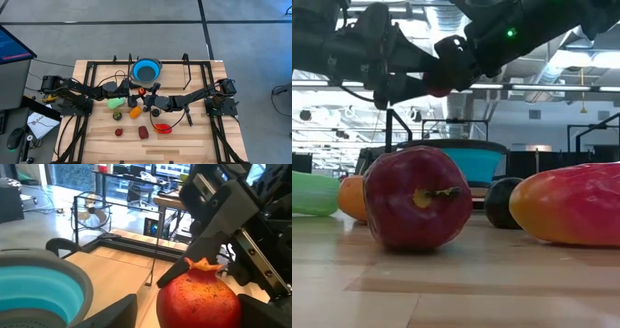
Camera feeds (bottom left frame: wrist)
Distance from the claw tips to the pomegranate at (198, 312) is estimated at 0.022 meters.
